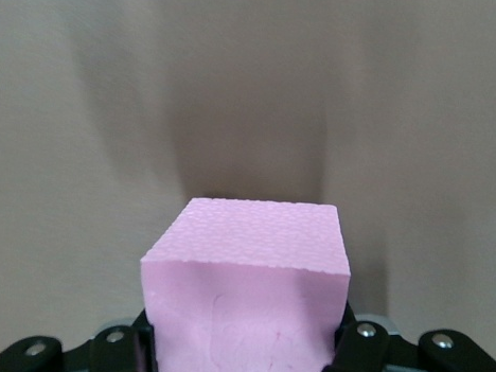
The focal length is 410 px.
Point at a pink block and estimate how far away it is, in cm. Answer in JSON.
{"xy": [247, 278], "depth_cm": 11.3}
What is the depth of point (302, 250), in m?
0.125
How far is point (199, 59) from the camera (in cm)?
17.4
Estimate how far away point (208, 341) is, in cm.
11.7
